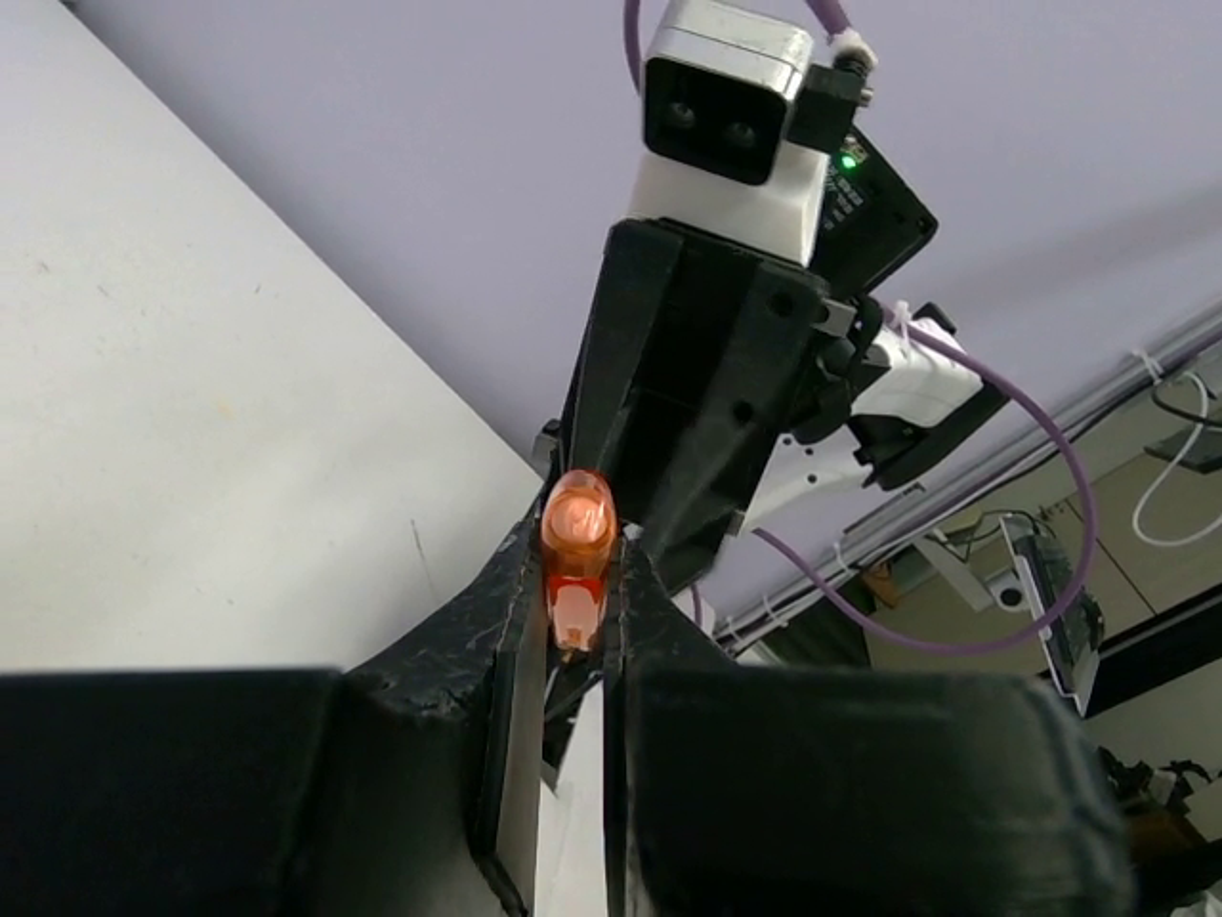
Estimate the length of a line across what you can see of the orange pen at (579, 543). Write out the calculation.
Physical size ≈ 3.2 cm
Opposite edges: (579, 470), (579, 650)
Apparent size = 650 − 470 = 180 px
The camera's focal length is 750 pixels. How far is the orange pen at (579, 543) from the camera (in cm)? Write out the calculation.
Distance from the camera = focal length × physical size ÷ apparent size = 750 × 3.2 ÷ 180 = 13.3 cm
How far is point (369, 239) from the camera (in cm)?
82.0
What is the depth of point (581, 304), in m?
0.808
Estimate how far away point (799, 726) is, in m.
0.033
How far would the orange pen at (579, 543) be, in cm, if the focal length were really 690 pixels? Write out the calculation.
Distance from the camera = focal length × physical size ÷ apparent size = 690 × 3.2 ÷ 180 = 12.3 cm
